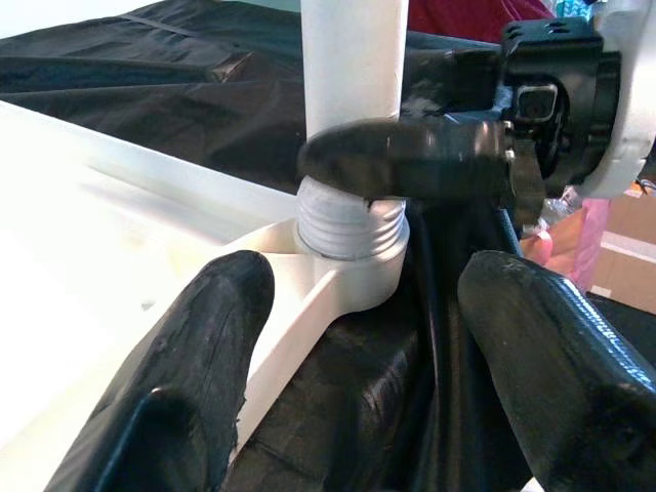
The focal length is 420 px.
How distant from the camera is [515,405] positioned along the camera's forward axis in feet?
0.254

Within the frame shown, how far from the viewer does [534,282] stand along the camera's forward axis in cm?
7.5

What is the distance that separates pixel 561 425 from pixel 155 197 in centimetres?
23.5

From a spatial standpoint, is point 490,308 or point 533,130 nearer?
point 490,308

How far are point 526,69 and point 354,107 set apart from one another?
0.058 metres

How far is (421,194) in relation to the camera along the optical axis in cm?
13.9

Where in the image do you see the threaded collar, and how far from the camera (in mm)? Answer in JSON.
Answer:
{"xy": [354, 231], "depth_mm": 175}

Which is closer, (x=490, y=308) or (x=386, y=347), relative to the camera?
(x=490, y=308)

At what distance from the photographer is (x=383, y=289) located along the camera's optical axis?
0.626 ft

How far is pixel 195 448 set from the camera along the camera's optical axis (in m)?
0.061

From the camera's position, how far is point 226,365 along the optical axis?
7.0cm

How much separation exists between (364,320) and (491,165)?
0.296 feet

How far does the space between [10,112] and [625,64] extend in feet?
1.216

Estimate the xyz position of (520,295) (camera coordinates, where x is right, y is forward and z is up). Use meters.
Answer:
(0.034, 0.076, -0.009)

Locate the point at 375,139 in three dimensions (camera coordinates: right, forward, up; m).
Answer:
(0.014, 0.136, 0.035)

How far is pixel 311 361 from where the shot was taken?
0.171 metres

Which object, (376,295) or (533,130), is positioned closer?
(533,130)

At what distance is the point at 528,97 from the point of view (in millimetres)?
138
